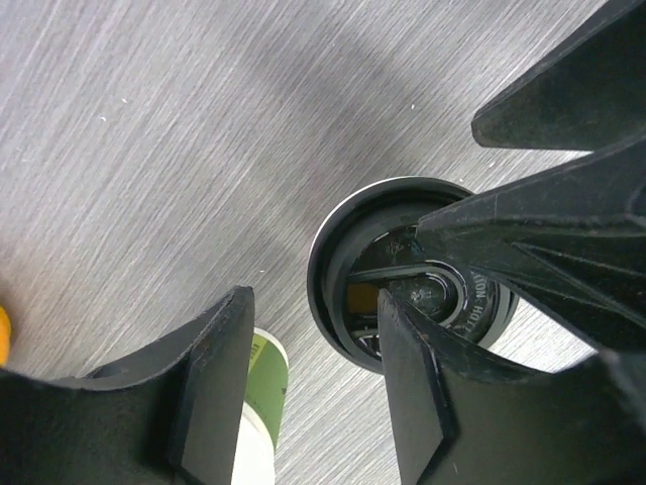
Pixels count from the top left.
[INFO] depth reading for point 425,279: 15.7 centimetres
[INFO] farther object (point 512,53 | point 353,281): point 512,53
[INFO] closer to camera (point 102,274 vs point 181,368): point 181,368
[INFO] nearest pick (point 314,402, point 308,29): point 308,29
